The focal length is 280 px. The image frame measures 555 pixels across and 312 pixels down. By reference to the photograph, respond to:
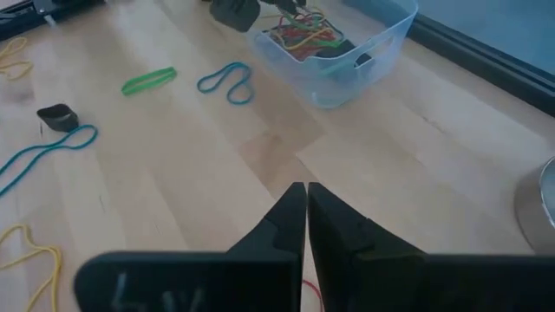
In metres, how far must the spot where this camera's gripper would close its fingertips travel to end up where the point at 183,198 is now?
0.214

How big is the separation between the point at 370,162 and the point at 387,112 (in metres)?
0.074

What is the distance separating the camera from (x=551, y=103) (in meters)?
0.297

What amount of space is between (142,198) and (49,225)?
9.9 centimetres

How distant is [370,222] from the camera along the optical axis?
76 millimetres

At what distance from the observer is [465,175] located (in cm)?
27.2

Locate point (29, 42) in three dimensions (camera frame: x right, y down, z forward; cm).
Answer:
(-44.5, -20.1, 50.3)

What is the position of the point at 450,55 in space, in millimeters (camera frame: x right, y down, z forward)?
(227, -126, 361)

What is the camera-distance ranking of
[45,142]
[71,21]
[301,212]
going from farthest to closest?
1. [71,21]
2. [45,142]
3. [301,212]

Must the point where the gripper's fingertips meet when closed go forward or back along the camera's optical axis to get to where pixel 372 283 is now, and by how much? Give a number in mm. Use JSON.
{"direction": "back", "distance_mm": 55}

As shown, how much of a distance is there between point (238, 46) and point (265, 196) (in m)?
0.259

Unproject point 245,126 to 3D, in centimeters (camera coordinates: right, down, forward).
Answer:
(-3.6, -3.3, 33.9)

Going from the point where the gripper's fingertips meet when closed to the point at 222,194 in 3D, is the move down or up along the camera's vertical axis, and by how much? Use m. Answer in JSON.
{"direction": "down", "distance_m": 0.024}

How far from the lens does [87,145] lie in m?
0.349

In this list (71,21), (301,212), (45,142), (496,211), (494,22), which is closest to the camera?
(301,212)

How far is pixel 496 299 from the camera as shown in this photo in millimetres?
35

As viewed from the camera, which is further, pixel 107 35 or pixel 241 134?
pixel 107 35

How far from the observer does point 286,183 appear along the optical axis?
0.290 meters

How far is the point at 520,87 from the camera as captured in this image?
0.313 meters

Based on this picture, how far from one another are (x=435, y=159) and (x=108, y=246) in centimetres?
33.7

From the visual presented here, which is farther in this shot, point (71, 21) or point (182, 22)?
point (71, 21)

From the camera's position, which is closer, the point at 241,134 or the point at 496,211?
the point at 496,211

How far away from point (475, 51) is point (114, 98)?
0.480 meters

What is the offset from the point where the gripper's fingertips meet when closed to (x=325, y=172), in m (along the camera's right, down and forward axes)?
(0.042, 0.001, 0.183)

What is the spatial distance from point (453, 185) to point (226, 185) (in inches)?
8.86

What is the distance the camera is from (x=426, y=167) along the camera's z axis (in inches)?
11.10

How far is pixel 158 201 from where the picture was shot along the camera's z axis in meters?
0.294
